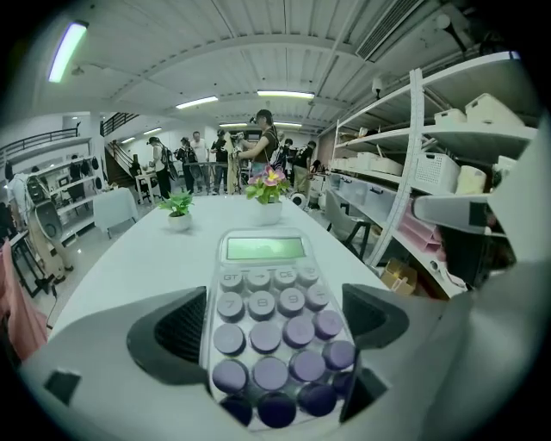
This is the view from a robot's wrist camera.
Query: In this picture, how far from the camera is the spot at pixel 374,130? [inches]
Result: 45.9 in
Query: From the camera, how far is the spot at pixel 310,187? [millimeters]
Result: 3709 mm
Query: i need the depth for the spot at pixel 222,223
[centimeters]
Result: 37.5 cm
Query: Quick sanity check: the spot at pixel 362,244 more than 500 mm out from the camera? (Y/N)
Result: Y
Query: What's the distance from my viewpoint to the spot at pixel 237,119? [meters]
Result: 4.615 m
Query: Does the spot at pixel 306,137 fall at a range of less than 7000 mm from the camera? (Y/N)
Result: Y
